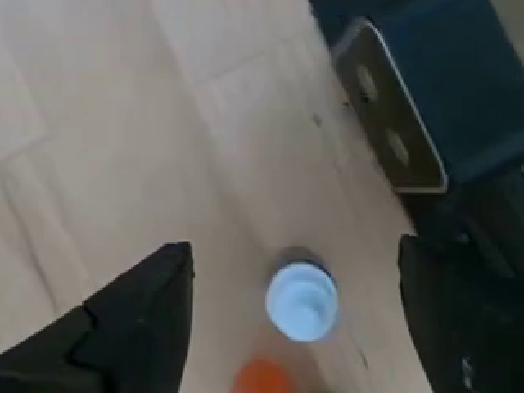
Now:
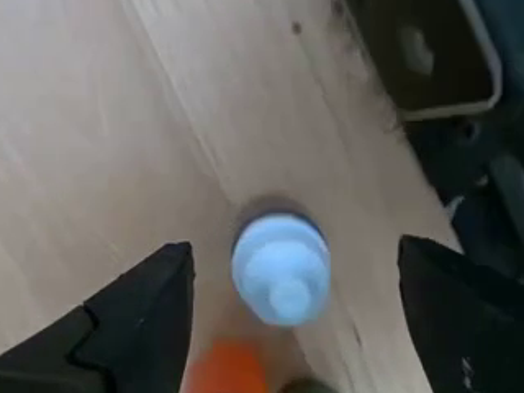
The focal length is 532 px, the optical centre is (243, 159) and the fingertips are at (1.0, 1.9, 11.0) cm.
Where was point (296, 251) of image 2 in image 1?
[312, 289]
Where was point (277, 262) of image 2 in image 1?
[299, 297]
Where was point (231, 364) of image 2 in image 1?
[266, 374]
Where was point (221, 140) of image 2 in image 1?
[259, 203]
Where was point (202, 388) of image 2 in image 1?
[244, 391]
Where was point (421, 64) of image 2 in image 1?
[402, 156]
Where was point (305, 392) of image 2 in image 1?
out of view
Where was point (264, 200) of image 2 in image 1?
[290, 253]
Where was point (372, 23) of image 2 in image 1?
[369, 124]
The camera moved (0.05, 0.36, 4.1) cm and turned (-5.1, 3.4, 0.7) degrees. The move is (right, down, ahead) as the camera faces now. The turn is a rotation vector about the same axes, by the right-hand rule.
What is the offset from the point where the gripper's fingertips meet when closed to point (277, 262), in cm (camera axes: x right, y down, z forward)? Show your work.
In image 1: (299, 297)
Lens distortion: small
Without the rotation = (299, 297) rotated by (5.1, -3.4, -0.7) degrees = (268, 246)
Parallax in y = 246 − 262 = -16 px
Pixels from centre = 246 − 159 = 87 px
Depth = (focal length × move down − pixels from centre × move ahead) ÷ parallax = (532 × 0.36 − 87 × 4.1) ÷ (-16) = (191.52 − 356.7) ÷ (-16) = -165.18 ÷ (-16) = 10.3 cm
Right of the camera = (x − centre x) × depth ÷ focal length = (277 − 243) × 10.3 ÷ 532 = 0.7 cm
Down from the camera = (y − centre y) × depth ÷ focal length = (262 − 159) × 10.3 ÷ 532 = 2.0 cm
From the fingertips = (right, down, depth) − fingertips = (0.7, 2.0, 10.3) − (1.0, 1.9, 11.0) = (-0.3, 0.1, -0.7) cm
If I closed now, would that point be between the fingertips? yes
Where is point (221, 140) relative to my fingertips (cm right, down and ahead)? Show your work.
In image 1: (259, 203)
Lens distortion: small
Without the rotation = (259, 203) rotated by (5.1, -3.4, -0.7) degrees = (228, 156)
Parallax in y = 156 − 140 = 16 px
Pixels from centre = 156 − 159 = -3 px
Depth = (focal length × move down − pixels from centre × move ahead) ÷ parallax = (532 × 0.36 − (-3) × 4.1) ÷ 16 = (191.52 − (-12.3)) ÷ 16 = 203.82 ÷ 16 = 12.7 cm
Right of the camera = (x − centre x) × depth ÷ focal length = (221 − 243) × 12.7 ÷ 532 = -0.5 cm
Down from the camera = (y − centre y) × depth ÷ focal length = (140 − 159) × 12.7 ÷ 532 = -0.5 cm
From the fingertips = (right, down, depth) − fingertips = (-0.5, -0.5, 12.7) − (1.0, 1.9, 11.0) = (-1.5, -2.4, 1.7) cm
If I closed now, would that point be between the fingertips? no
